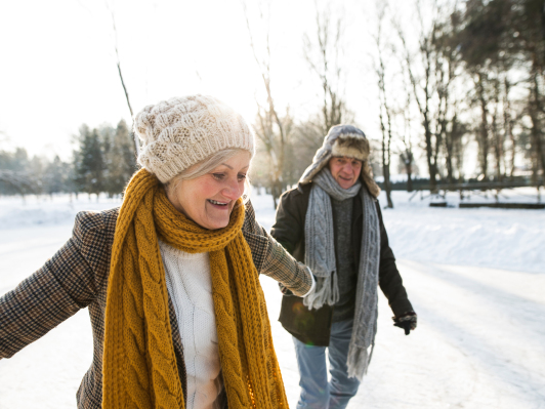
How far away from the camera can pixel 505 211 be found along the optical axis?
441 inches

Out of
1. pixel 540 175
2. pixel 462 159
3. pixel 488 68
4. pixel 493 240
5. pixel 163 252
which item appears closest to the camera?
pixel 163 252

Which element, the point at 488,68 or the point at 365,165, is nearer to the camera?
the point at 365,165

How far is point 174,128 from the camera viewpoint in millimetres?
1030

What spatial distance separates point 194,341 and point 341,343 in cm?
140

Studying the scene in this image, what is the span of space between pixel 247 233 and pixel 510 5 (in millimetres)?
12765

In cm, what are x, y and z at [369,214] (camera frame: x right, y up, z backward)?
(68, -7, -222)

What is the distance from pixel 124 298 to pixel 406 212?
45.1 feet

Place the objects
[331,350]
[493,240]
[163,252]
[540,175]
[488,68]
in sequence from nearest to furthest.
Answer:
[163,252] → [331,350] → [493,240] → [488,68] → [540,175]

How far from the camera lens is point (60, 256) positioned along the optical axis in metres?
0.93

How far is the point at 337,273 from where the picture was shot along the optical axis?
2.23 metres

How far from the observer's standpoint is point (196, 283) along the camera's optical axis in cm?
117

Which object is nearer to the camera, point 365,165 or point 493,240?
point 365,165

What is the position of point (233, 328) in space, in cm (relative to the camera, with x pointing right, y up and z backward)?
(-14, -45, -115)

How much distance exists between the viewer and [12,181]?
16.3 metres

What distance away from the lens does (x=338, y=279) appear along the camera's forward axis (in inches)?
87.7

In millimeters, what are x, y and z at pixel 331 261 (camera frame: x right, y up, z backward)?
(397, -386, -2134)

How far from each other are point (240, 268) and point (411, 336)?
301cm

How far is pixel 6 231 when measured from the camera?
13509 millimetres

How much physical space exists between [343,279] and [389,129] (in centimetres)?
1681

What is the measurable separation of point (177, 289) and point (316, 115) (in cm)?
1749

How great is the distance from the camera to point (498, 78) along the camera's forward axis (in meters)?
14.2

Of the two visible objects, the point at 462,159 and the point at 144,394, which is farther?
the point at 462,159
